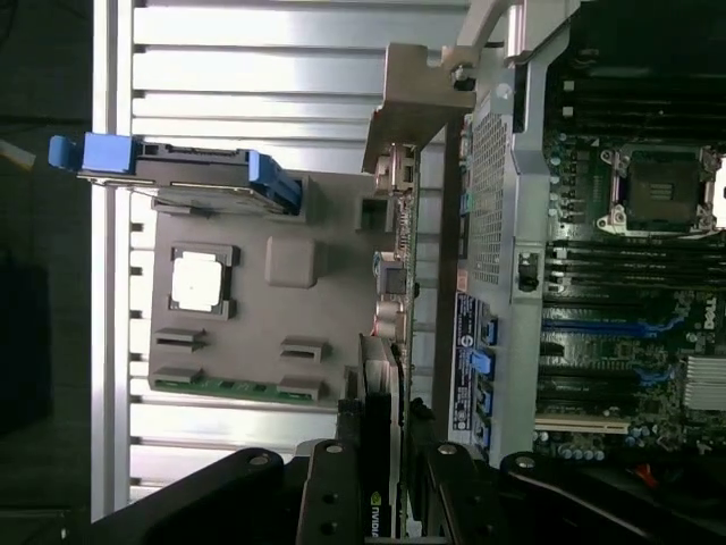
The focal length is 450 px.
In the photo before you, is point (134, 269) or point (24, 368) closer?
point (134, 269)

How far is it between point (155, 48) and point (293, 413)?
0.36 metres

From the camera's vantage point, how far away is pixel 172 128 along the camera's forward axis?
402 mm

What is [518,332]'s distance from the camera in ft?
0.76

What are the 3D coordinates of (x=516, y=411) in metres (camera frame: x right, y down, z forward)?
(0.081, 0.070, 0.233)

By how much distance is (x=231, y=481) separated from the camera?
0.293 feet

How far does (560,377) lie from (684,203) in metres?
0.18

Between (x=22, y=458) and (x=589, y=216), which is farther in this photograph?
(x=22, y=458)

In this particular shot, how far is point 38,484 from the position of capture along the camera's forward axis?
1.29 m

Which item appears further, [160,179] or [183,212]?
[183,212]

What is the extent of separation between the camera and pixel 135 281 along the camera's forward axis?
41.3 centimetres

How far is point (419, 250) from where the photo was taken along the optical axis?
0.40 meters

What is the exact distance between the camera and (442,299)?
1.263 ft

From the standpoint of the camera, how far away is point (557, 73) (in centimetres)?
35.5

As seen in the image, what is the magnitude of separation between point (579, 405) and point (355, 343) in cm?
20.0

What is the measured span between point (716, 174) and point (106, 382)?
56.5cm

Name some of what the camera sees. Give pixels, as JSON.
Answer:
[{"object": "silver bracket", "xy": [413, 108]}]

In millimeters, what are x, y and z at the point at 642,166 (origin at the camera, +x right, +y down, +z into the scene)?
(233, -93, 368)
